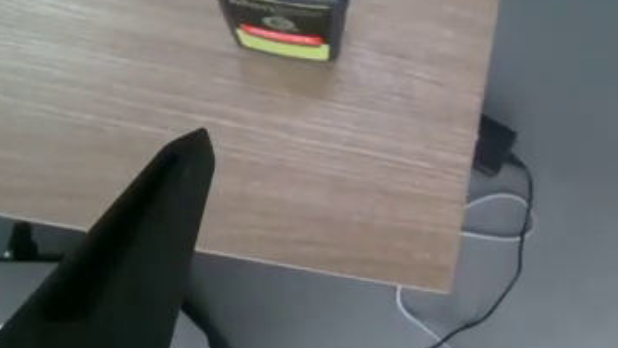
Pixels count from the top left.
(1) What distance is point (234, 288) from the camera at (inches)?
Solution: The depth is 41.4in.
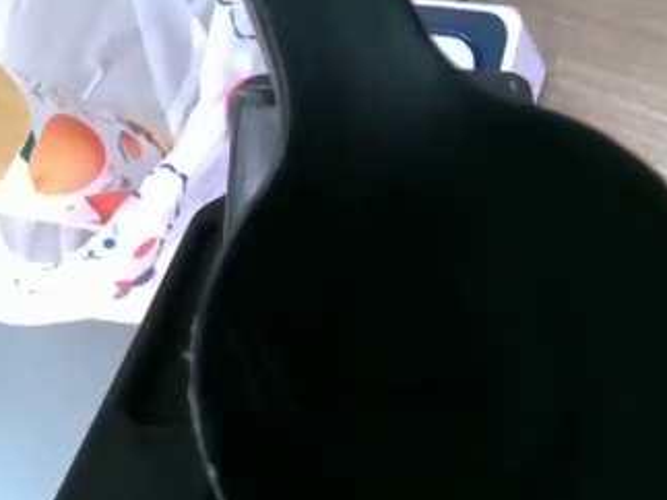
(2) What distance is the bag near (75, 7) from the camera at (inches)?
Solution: The depth is 16.6in.
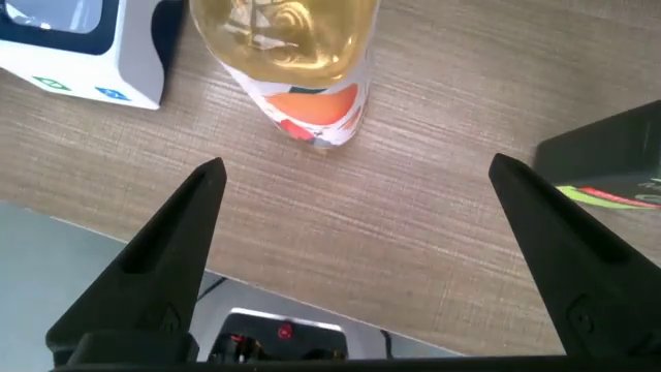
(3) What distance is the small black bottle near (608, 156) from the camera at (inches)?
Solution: The depth is 6.7in.
